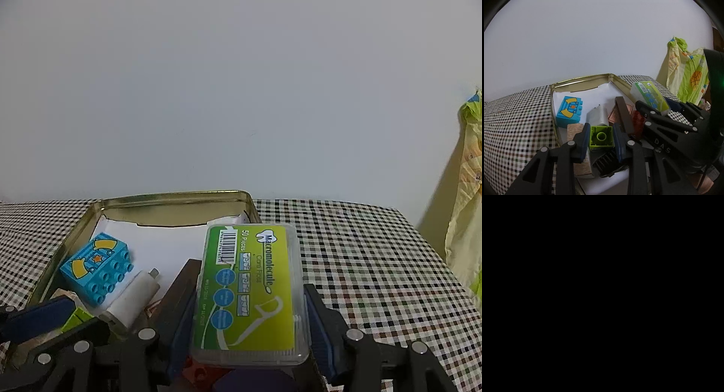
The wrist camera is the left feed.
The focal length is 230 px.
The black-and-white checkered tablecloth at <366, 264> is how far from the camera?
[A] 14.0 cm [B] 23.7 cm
B
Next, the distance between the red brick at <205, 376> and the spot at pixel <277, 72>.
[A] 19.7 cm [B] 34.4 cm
B
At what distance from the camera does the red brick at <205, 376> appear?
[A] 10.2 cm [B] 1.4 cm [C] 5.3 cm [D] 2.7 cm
A
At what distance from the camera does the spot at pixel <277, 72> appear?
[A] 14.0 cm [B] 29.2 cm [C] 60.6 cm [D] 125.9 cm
B
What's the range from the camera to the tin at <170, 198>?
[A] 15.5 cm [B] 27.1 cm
B
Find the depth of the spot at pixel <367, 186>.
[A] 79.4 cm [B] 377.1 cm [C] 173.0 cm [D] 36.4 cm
D
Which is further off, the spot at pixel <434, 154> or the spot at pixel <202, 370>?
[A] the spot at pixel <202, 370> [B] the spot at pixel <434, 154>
B
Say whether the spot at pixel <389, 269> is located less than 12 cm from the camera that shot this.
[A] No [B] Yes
A
